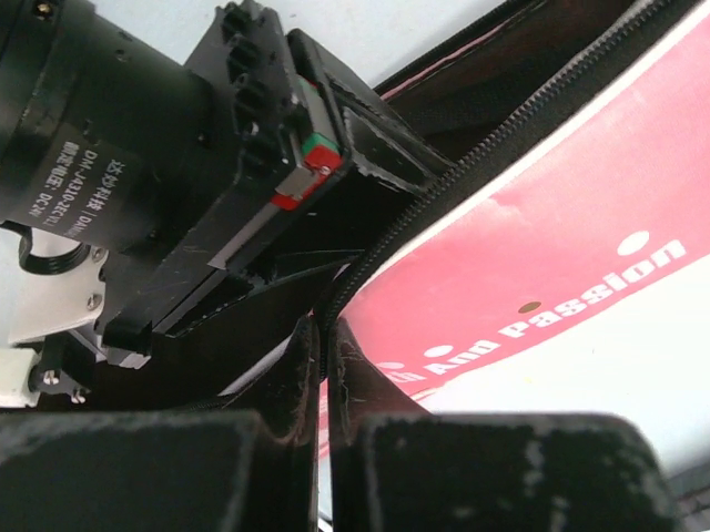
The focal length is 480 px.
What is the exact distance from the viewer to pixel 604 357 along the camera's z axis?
256 millimetres

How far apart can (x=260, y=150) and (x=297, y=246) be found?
0.193 ft

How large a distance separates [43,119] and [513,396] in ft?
0.893

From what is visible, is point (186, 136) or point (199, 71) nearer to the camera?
point (186, 136)

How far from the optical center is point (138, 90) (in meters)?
0.105

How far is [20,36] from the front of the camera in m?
0.090

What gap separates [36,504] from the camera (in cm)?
2.9

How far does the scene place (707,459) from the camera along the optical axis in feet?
0.866

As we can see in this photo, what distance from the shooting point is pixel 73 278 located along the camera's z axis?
0.174 meters

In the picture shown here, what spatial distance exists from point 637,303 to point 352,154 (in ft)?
0.622

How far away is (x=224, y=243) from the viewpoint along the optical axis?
120 mm

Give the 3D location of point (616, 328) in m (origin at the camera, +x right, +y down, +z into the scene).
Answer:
(0.132, 0.032, 0.246)

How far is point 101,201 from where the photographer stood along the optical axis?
109mm

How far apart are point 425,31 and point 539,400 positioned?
21.0 cm

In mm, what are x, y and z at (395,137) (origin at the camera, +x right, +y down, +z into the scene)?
(12, -39, 145)

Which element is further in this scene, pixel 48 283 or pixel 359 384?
pixel 48 283

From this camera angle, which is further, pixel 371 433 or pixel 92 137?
pixel 92 137

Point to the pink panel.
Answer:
(579, 188)
